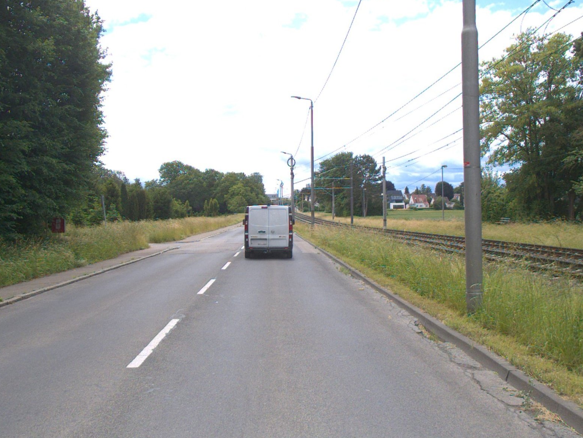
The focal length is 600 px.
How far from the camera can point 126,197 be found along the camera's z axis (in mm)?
64742

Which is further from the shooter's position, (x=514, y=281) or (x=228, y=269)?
(x=228, y=269)

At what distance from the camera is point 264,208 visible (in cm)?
2197

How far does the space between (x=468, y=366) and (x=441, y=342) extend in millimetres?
1459

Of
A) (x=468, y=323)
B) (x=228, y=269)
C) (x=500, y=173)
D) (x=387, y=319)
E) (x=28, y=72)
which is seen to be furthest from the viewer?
(x=500, y=173)

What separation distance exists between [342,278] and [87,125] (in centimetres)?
1729

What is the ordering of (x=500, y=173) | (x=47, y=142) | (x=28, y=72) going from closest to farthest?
(x=28, y=72)
(x=47, y=142)
(x=500, y=173)

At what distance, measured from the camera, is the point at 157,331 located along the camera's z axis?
835cm

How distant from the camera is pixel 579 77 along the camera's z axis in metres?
48.4

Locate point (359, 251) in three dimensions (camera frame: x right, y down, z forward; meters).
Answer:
(2.15, 0.99, 19.08)

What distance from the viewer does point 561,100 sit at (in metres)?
47.9

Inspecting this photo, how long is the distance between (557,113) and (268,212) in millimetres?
32841

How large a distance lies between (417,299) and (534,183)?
4276cm

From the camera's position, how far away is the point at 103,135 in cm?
3069

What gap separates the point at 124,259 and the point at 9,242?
483cm

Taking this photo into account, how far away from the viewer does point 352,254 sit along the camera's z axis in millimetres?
21981

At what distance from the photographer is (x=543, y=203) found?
49.1m

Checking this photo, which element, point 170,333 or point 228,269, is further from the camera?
point 228,269

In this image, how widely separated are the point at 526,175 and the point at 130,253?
3310cm

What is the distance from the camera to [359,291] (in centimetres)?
1277

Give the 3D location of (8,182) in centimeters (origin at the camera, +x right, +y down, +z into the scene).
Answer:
(-905, -112, 1925)

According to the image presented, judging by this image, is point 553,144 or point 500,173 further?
point 500,173

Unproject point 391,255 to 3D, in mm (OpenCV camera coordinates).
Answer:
(2433, 841, 14691)
